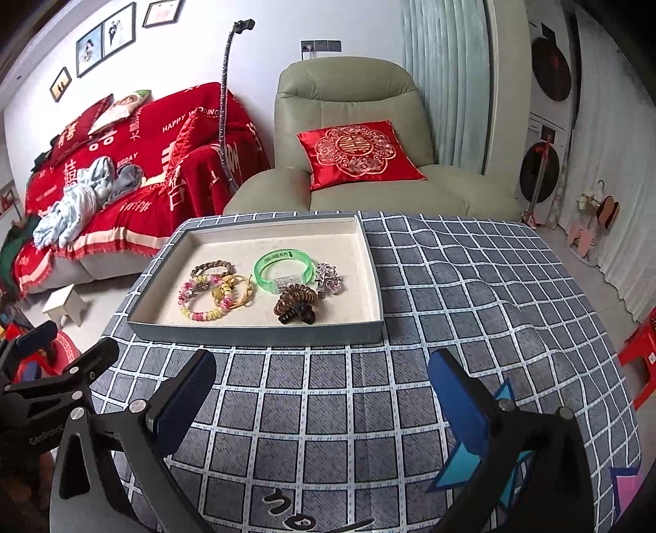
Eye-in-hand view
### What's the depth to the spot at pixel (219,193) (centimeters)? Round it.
81 centimeters

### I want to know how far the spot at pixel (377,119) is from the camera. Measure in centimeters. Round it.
100 centimeters

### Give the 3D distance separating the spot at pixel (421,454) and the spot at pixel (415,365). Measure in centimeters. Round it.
9 centimeters

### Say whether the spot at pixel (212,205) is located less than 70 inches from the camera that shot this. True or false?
true

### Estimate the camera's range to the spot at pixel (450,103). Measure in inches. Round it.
34 inches

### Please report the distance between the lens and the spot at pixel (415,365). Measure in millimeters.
221 millimeters

